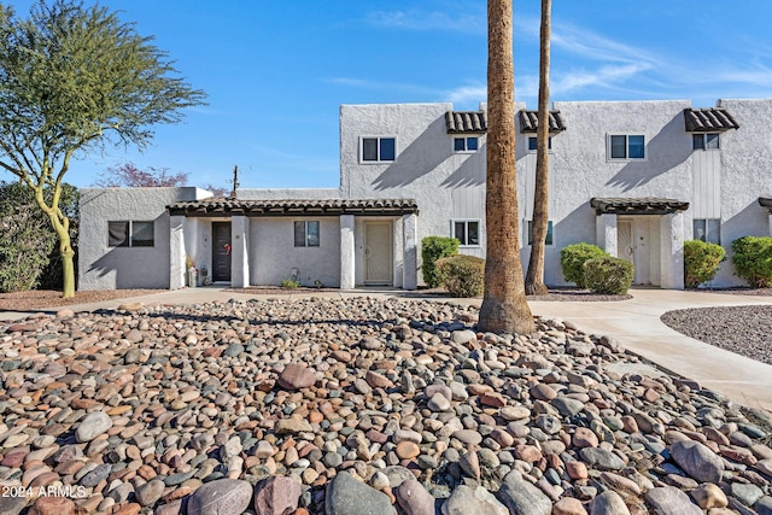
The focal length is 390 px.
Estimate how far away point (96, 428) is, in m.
3.201
